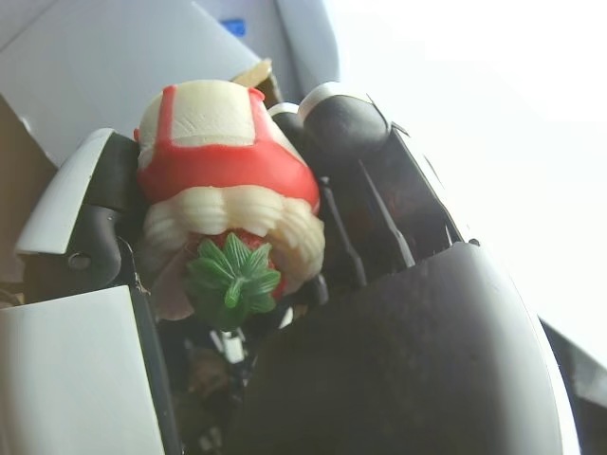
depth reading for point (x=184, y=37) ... 198 mm
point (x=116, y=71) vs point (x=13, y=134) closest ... point (x=116, y=71)
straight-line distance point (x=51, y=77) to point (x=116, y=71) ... 50 mm
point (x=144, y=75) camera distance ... 197 mm
